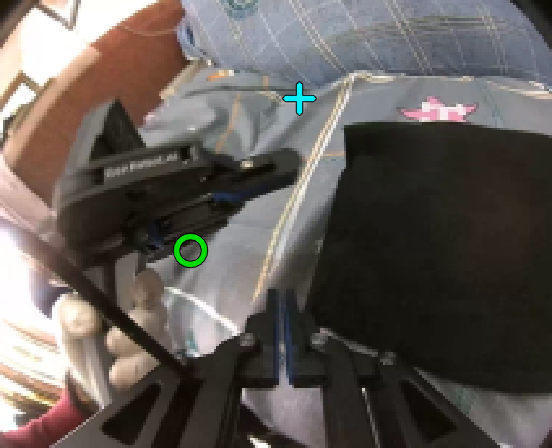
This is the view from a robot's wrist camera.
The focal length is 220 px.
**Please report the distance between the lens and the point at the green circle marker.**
~0.301 m

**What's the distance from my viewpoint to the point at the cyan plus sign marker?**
~0.367 m

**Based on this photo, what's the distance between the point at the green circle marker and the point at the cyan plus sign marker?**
~0.328 m

